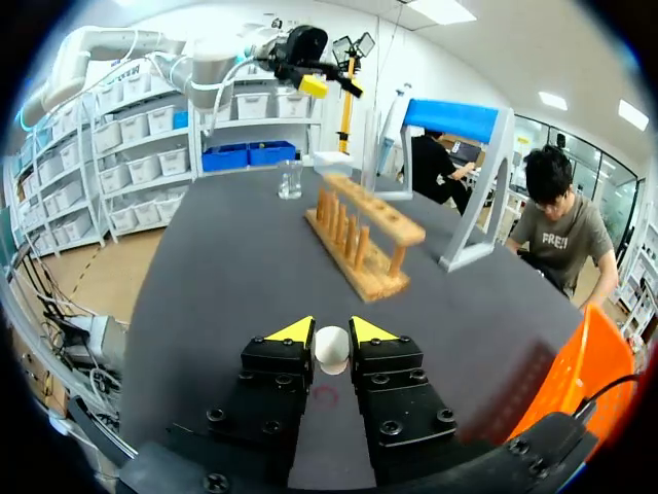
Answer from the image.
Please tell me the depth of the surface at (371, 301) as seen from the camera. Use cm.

Estimated at 25.3 centimeters.

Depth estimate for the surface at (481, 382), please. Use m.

Around 0.149 meters.

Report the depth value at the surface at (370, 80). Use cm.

The camera is 216.4 centimeters from the surface at (370, 80).

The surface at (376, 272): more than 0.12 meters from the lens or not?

yes

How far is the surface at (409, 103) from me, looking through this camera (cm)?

The depth is 38.9 centimeters.

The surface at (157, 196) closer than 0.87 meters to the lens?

no

